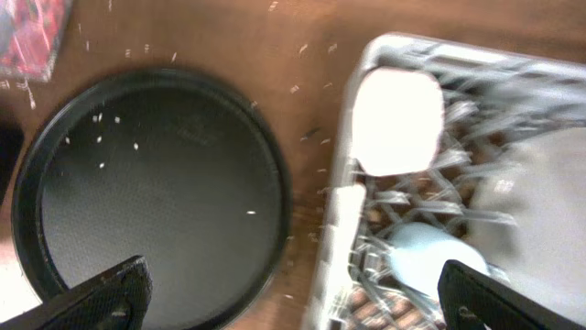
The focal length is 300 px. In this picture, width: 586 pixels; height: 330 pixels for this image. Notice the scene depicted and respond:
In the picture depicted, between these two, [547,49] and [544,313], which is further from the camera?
[547,49]

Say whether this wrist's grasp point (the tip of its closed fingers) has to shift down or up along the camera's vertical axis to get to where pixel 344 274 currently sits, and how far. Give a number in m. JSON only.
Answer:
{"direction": "down", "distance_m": 0.100}

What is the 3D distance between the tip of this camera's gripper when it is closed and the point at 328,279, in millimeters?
207

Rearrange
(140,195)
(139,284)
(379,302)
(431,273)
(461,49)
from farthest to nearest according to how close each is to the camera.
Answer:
1. (140,195)
2. (379,302)
3. (461,49)
4. (431,273)
5. (139,284)

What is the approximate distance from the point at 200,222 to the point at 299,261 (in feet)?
0.458

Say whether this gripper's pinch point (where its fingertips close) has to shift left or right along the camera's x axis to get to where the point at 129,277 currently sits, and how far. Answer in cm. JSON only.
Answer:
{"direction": "left", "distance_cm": 4.5}

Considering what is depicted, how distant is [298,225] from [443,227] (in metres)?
0.185

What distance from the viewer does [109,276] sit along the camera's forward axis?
77 mm

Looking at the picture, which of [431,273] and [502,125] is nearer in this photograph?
[431,273]

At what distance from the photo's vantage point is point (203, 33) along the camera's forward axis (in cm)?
42.8

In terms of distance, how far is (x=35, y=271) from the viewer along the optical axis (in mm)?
384

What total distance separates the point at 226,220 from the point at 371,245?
0.187 meters

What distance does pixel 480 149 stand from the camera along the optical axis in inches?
15.03

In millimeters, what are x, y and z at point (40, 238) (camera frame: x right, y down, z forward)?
(-335, 99, 395)

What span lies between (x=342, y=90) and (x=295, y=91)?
66 millimetres

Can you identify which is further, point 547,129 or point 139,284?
point 547,129

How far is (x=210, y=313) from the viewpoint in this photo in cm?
37.9

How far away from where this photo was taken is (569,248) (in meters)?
0.278

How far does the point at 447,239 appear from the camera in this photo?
282 millimetres

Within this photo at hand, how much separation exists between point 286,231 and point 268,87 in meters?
0.197

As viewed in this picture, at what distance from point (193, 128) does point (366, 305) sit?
0.323 m

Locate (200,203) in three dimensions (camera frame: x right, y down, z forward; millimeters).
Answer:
(-120, 52, 395)

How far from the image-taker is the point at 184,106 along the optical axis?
0.410 m

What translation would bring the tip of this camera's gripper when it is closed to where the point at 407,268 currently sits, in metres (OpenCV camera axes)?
(0.122, 0.072, 0.212)

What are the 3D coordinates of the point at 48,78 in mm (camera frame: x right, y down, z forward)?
(-348, -124, 424)

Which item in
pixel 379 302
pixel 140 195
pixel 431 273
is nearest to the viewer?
pixel 431 273

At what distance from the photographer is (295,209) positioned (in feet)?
1.288
